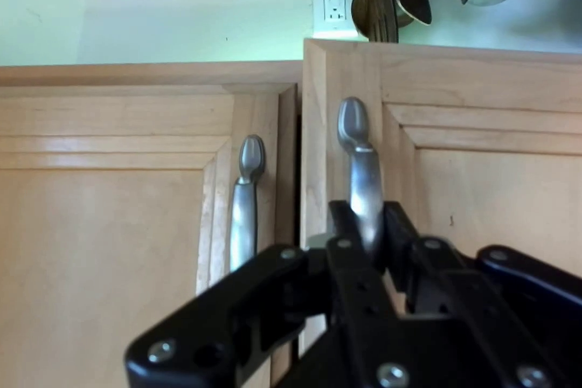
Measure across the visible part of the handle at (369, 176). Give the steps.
Real size ≈ 1.3 cm
Edges: (350, 180), (380, 174)
Size in the image = √((380 − 350)² + (180 − 174)²) = 31 px
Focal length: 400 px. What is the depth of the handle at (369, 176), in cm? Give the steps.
Distance from the camera = focal length × real size ÷ size in the image = 400 × 1.3 ÷ 31 = 16.8 cm
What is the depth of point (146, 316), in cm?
22.7
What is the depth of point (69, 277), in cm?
23.6
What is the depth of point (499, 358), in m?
0.073
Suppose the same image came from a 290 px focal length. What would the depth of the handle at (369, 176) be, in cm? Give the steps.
Distance from the camera = focal length × real size ÷ size in the image = 290 × 1.3 ÷ 31 = 12.2 cm
